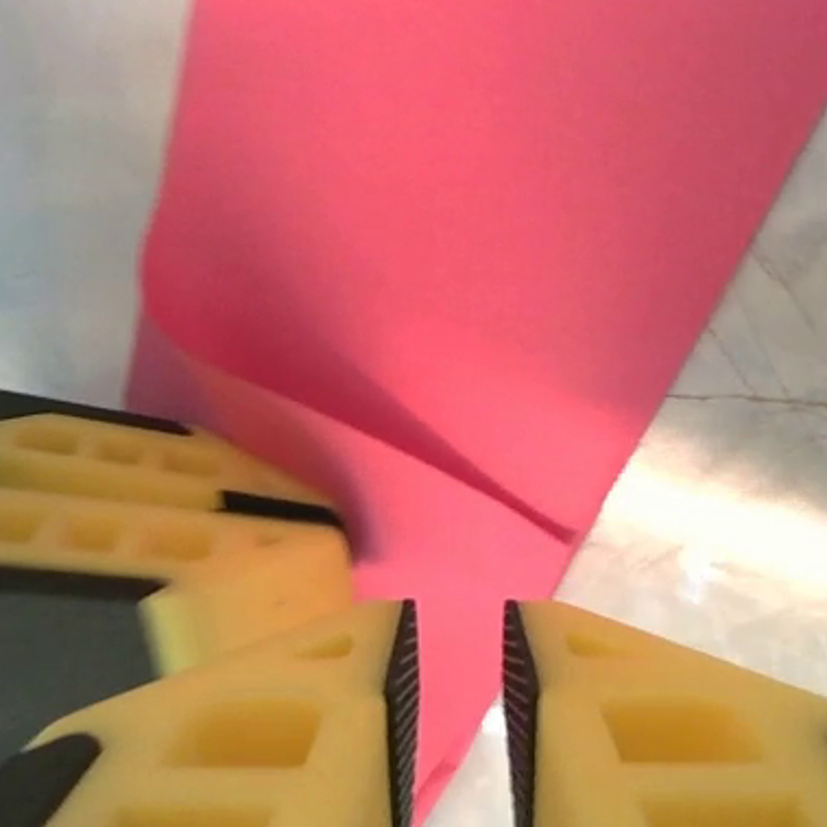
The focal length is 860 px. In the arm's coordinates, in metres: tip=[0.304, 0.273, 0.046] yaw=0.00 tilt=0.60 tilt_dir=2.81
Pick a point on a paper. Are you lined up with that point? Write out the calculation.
Paper: at (544, 121)
Where the gripper would land if it went straight down: (597, 504)
Error right in the picture ≈ -0.009 m
Error up in the picture ≈ 0.054 m
Picture right, in the arm's axes = (cos(yaw), sin(yaw)) = (cos(0.00), sin(0.00)) = (1.000, 0.000)
Picture up, in the arm's axes = (-sin(yaw), cos(yaw)) = (0.000, 1.000)
Move = error right × picture right + error up × picture up = -0.009 × (1.000, 0.000) + 0.054 × (0.000, 1.000) = (-0.009, 0.054) m
Target = tip + move = (0.304, 0.273) + (-0.009, 0.054) = (0.295, 0.327) m
Distance to move = √((-0.009)² + 0.054²) = 0.055 m
Lined up (within 0.02 m)? 0.055 ≥ 0.02, so no
